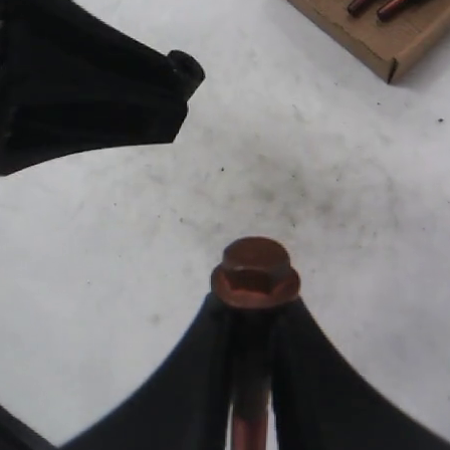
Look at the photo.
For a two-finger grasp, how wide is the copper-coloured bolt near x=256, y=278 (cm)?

1.9 cm.

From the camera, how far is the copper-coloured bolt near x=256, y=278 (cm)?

10.4 cm.

